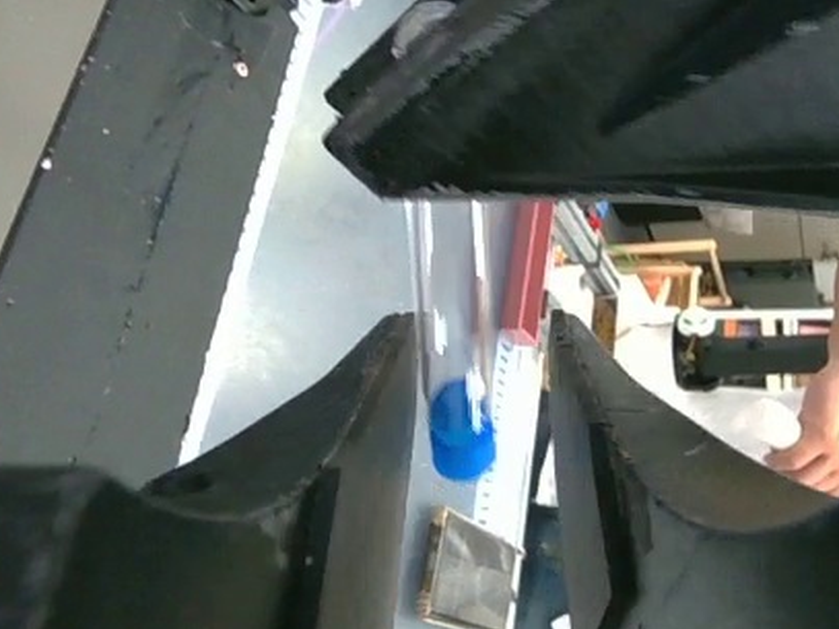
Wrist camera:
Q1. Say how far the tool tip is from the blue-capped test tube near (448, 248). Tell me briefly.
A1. The blue-capped test tube near (448, 248) is located 0.031 m from the end effector's fingertips.

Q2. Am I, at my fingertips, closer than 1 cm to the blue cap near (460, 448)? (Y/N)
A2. N

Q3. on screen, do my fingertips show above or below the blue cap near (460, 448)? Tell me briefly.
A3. The fingertips appear above the blue cap near (460, 448) in the 2D image.

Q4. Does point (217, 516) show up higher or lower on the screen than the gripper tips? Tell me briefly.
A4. In the picture, point (217, 516) appears lower than the gripper tips.

